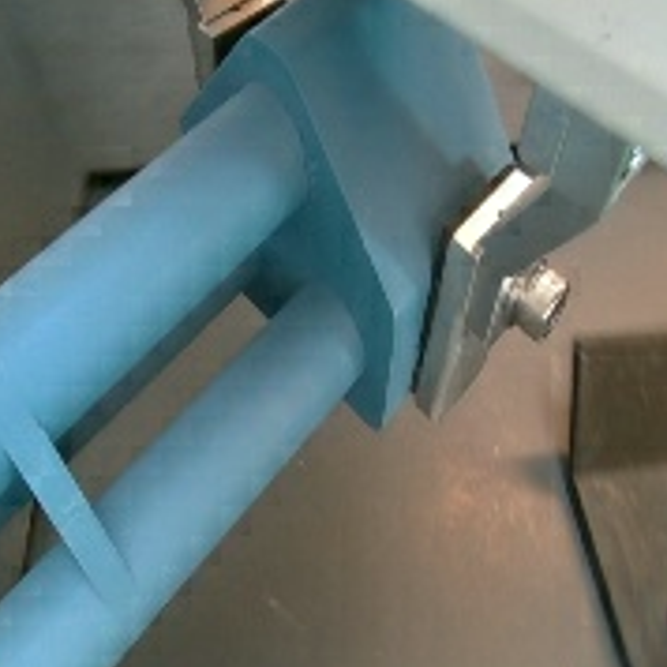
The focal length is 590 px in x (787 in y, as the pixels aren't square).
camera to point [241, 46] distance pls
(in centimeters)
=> 11.5cm.
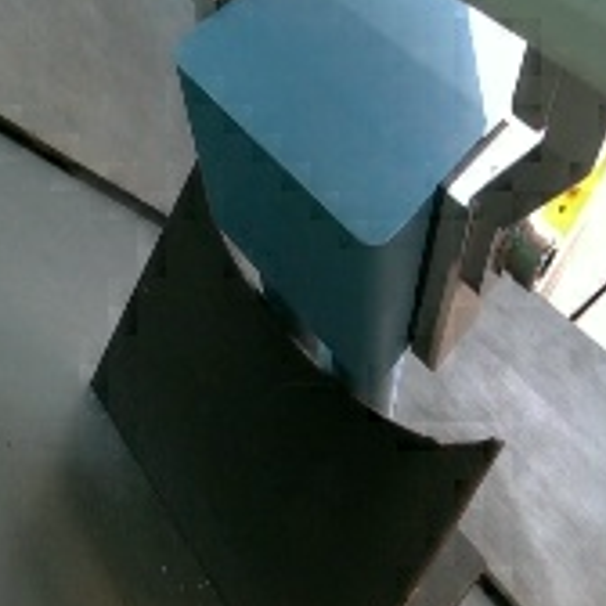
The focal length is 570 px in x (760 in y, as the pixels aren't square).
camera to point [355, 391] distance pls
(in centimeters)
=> 15.2cm.
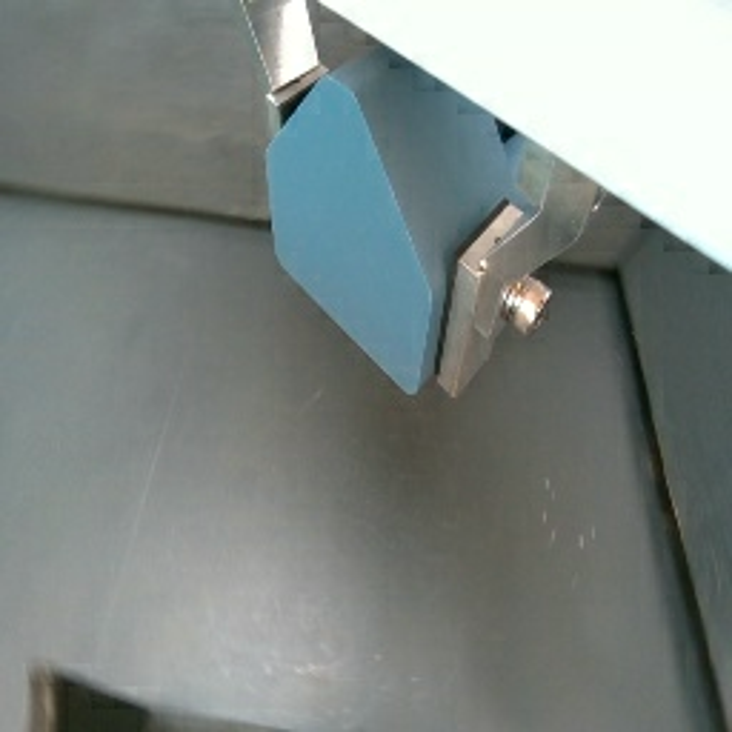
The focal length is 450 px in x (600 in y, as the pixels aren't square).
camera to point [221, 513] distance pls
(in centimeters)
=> 21.0cm.
